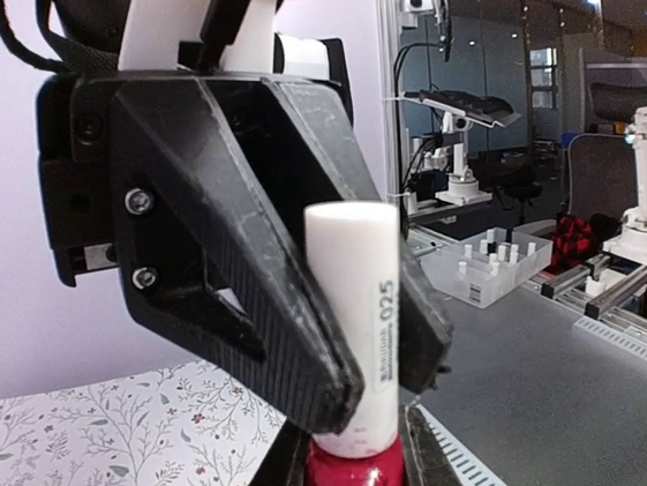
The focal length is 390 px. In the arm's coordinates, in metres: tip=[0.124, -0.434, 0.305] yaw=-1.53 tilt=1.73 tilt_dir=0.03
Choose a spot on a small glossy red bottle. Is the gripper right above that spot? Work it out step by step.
Small glossy red bottle: pixel (337, 481)
Going straight down, the gripper lands at: (353, 424)
Error right in the image ≈ -0.001 m
Error up in the image ≈ -0.030 m
Image right, in the arm's axes = (cos(yaw), sin(yaw)) = (cos(-1.53), sin(-1.53)) = (0.041, -0.999)
Image up, in the arm's axes = (-sin(yaw), cos(yaw)) = (0.999, 0.041)
Move = error right × image right + error up × image up = -0.001 × (0.041, -0.999) + (-0.030) × (0.999, 0.041) = (-0.030, 0.000) m
Target = tip + move = (0.124, -0.434) + (-0.030, 0.000) = (0.094, -0.434) m
Distance to move = √((-0.030)² + 0.000²) = 0.030 m
Lined up (within 0.02 m)? 0.030 ≥ 0.02, so no
